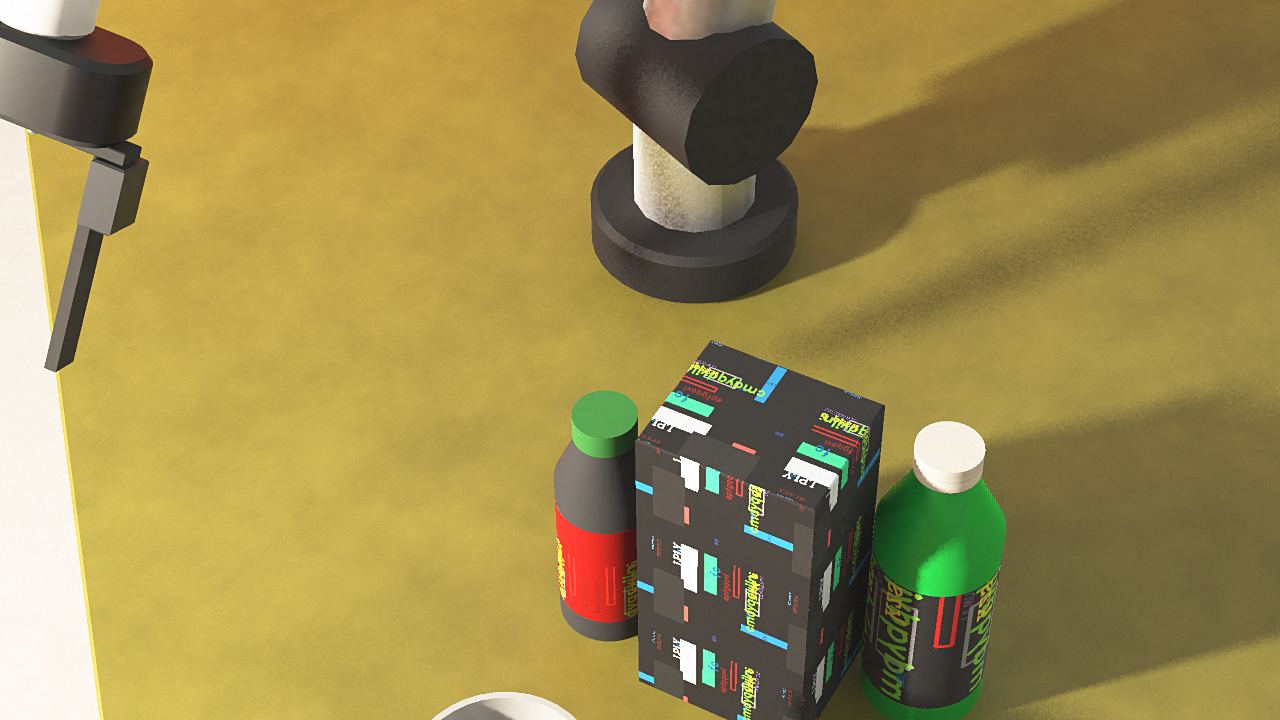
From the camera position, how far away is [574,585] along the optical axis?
3.569 ft

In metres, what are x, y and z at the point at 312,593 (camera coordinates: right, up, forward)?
(-0.162, -0.115, 1.131)

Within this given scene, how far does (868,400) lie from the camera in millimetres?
987

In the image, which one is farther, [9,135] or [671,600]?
[9,135]

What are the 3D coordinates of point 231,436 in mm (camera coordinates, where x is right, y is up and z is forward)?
(-215, -40, 1207)

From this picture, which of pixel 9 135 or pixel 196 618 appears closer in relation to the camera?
pixel 196 618

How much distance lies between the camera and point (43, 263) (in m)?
1.30

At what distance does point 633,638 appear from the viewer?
3.641ft

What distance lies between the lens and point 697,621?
103.5 cm

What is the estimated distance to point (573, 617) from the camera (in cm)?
110.7

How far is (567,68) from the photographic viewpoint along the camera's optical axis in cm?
142.7

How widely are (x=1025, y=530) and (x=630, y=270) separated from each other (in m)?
0.27

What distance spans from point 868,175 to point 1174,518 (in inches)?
11.87

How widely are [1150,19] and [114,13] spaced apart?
66.3 centimetres

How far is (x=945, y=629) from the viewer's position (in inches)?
40.11

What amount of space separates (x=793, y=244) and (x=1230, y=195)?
0.863 ft

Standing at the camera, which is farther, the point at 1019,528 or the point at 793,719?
the point at 1019,528

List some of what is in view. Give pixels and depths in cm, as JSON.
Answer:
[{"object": "bottle", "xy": [599, 518], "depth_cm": 104.5}]
